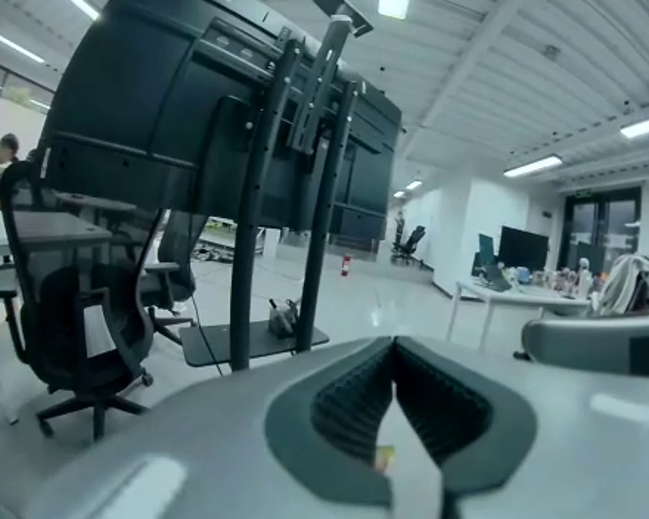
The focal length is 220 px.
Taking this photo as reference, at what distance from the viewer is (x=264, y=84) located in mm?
465

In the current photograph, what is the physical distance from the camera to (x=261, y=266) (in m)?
3.862

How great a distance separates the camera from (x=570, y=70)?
717 mm

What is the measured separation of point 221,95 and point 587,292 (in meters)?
2.625

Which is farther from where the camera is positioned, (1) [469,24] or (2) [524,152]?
(2) [524,152]

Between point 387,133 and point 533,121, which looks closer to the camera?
point 387,133

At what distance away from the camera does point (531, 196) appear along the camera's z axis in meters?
2.888

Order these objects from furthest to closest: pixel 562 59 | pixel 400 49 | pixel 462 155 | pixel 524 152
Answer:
pixel 462 155, pixel 524 152, pixel 400 49, pixel 562 59

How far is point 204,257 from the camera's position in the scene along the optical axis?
3.566 m

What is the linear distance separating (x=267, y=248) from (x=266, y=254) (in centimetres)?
12.4

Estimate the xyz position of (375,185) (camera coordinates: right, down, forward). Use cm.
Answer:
(20.5, -31.2, 88.1)

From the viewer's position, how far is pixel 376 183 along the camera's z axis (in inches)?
34.90

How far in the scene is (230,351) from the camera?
1.874 ft

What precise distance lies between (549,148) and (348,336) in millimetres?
3721

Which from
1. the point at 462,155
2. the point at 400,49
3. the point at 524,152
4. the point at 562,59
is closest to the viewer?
the point at 562,59

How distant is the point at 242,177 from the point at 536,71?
2.546 meters

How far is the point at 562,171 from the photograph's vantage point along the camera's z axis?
7.057 feet

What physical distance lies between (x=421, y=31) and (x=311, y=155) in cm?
186.8

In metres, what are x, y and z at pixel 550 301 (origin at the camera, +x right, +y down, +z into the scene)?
(1.574, 0.380, 1.085)

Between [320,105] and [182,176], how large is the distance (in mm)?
411

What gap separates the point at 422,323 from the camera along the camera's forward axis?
2.473 m

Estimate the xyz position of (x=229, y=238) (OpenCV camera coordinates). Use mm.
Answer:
(-2000, -408, 4717)

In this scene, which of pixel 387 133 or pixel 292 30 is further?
pixel 387 133
